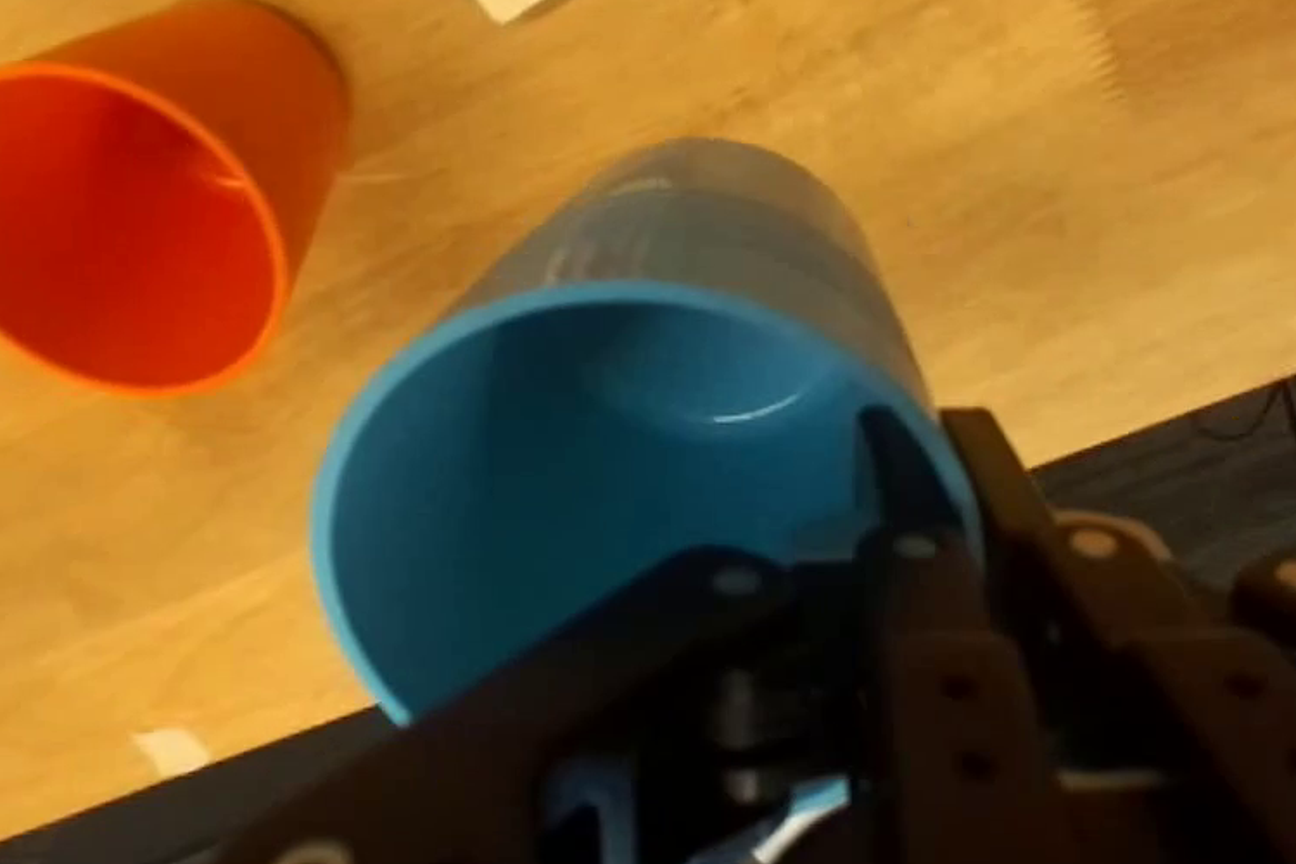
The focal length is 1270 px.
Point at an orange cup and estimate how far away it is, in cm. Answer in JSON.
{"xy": [127, 158], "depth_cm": 32.6}
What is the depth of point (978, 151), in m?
0.330
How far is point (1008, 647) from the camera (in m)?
0.102
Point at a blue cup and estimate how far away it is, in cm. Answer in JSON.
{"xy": [610, 422], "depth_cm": 22.8}
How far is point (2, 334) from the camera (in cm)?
27.9
